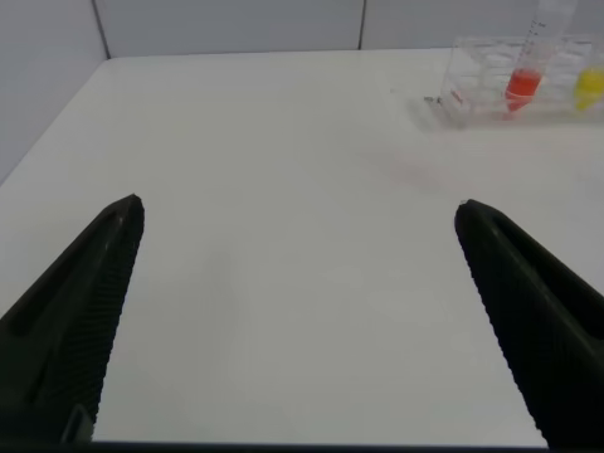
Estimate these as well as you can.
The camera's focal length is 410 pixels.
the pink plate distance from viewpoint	Pink plate not visible.
est. distance the spot at (481, 89) to the red tube at (522, 73)	40 mm.
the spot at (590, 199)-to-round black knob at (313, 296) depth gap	Round black knob not visible.
camera-to-spot at (545, 55) distance	436 mm.
